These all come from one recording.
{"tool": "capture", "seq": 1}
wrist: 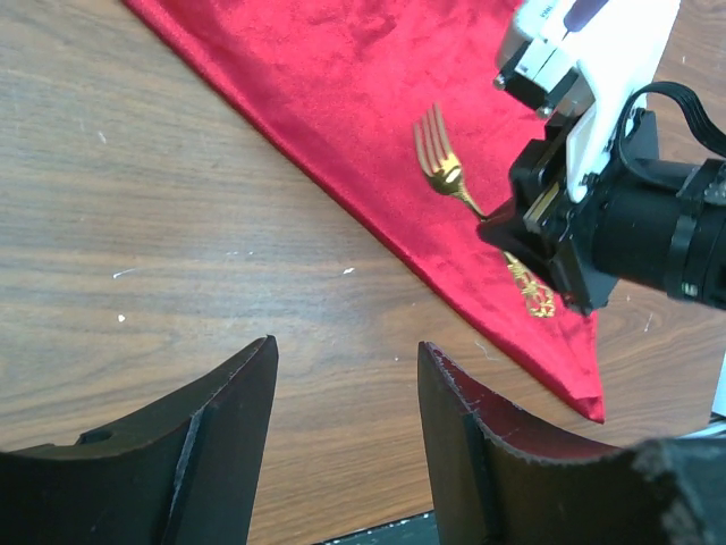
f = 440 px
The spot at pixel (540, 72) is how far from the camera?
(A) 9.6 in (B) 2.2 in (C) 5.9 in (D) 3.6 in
(C) 5.9 in
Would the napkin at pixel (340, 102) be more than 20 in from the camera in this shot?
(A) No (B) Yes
(A) No
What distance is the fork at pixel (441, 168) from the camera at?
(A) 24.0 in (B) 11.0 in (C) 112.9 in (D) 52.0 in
(B) 11.0 in
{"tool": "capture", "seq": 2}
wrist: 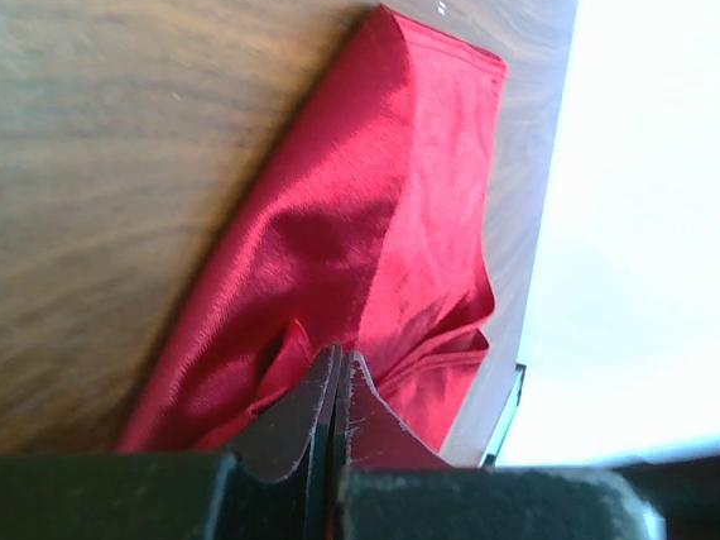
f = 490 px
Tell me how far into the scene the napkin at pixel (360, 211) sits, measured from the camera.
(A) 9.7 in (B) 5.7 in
(B) 5.7 in
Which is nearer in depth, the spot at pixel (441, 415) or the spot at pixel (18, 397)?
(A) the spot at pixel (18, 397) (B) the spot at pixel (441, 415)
(A) the spot at pixel (18, 397)
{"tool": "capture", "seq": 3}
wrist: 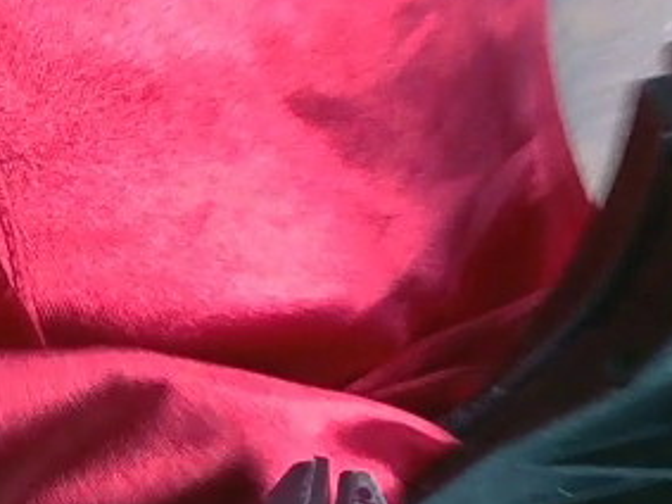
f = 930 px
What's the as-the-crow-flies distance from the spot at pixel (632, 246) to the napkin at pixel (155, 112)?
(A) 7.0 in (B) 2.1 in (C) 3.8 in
(C) 3.8 in
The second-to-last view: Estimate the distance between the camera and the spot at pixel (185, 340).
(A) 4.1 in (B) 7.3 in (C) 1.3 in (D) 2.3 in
(A) 4.1 in
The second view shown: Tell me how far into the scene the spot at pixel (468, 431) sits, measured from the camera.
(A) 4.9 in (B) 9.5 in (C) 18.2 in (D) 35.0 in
(C) 18.2 in
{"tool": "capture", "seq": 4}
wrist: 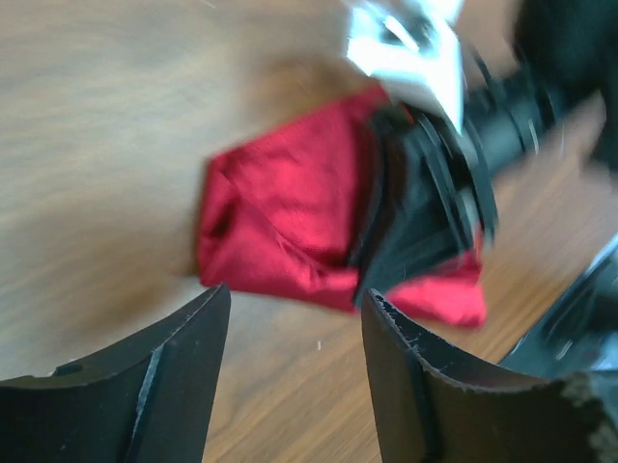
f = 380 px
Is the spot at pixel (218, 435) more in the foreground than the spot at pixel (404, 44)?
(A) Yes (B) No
(B) No
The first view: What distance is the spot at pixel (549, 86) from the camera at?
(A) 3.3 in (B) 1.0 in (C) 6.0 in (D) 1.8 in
(C) 6.0 in
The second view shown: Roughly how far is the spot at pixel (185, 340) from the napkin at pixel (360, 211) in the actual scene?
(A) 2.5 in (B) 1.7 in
(A) 2.5 in
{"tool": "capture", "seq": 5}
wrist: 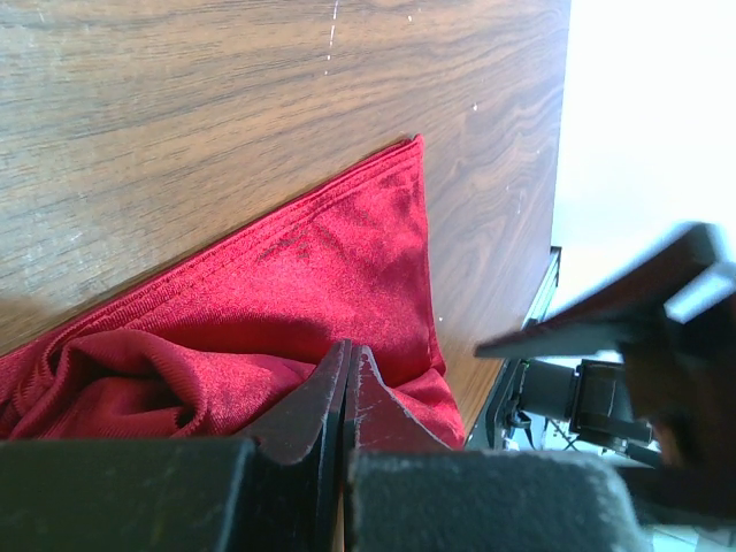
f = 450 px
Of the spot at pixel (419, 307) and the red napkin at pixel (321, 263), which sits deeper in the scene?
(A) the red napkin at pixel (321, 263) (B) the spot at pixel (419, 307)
(B) the spot at pixel (419, 307)
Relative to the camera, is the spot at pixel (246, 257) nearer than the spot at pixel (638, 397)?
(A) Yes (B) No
(A) Yes
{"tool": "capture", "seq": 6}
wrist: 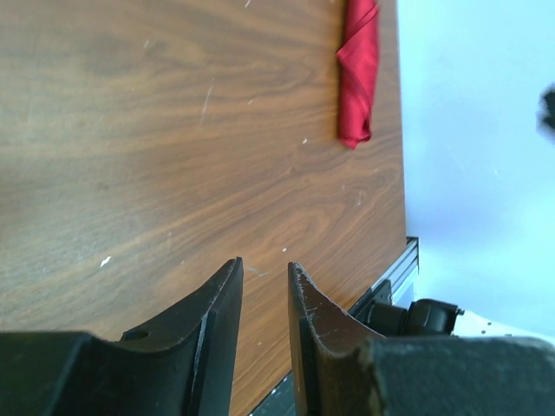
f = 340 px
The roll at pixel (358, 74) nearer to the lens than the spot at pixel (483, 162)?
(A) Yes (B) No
(A) Yes
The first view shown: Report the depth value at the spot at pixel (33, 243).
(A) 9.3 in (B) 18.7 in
(A) 9.3 in
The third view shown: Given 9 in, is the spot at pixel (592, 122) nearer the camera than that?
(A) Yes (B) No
(B) No
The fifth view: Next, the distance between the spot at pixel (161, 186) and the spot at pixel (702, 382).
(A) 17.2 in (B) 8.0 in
(B) 8.0 in
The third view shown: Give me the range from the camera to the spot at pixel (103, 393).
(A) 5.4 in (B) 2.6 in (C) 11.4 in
(A) 5.4 in
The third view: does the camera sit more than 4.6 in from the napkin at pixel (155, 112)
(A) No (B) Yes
(B) Yes
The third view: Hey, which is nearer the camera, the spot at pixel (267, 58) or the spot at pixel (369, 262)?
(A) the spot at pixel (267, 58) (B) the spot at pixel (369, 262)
(A) the spot at pixel (267, 58)
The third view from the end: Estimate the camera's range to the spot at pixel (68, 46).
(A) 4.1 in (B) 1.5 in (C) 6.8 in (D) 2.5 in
(C) 6.8 in
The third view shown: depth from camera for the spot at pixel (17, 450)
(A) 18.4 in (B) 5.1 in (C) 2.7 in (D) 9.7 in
(B) 5.1 in
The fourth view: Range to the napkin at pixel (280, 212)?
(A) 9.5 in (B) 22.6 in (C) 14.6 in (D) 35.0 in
(A) 9.5 in
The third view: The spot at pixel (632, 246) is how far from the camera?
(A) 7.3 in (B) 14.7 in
(A) 7.3 in
